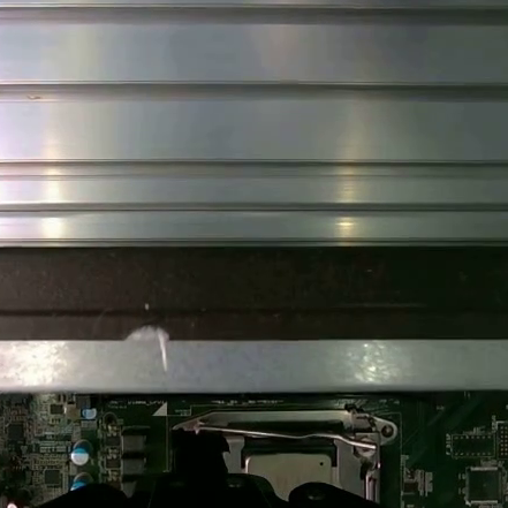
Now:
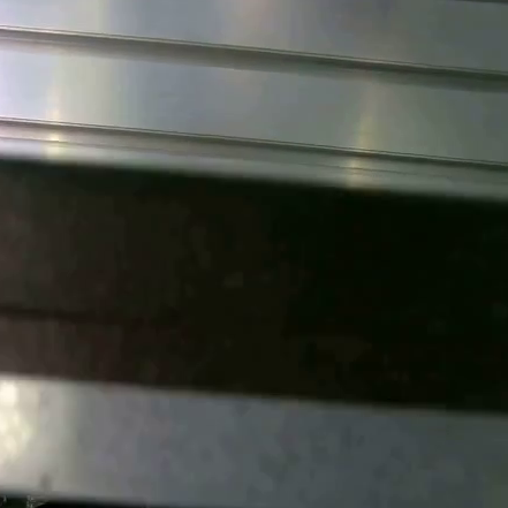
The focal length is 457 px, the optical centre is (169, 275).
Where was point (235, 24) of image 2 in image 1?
[280, 64]
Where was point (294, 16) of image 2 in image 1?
[327, 53]
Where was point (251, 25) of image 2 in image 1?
[294, 64]
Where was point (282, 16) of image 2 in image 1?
[318, 54]
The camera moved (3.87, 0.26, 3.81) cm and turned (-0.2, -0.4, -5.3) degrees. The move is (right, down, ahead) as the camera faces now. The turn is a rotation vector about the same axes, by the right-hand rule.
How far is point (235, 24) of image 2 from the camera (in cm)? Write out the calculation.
Same point in image 1: (280, 64)
Lens distortion: small
Corrected for the turn = (280, 64) rotated by (0.2, 0.4, 5.3) degrees = (303, 73)
Parallax in x = 303 - 235 = 68 px
Pixels from centre = 303 - 169 = 134 px
Depth = (focal length * move right - pixels from centre * move ahead) / parallax = (457 * 3.87 - 134 * 3.81) / 68 = (1768.59 - 510.54) / 68 = 1258.05 / 68 = 18.5 cm
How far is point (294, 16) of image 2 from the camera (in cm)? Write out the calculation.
Same point in image 1: (327, 53)
Lens distortion: small
Corrected for the turn = (327, 53) rotated by (0.2, 0.4, 5.3) degrees = (351, 66)
Parallax in x = 351 - 294 = 57 px
Pixels from centre = 351 - 169 = 182 px
Depth = (focal length * move right - pixels from centre * move ahead) / parallax = (457 * 3.87 - 182 * 3.81) / 57 = (1768.59 - 693.42) / 57 = 1075.17 / 57 = 18.9 cm
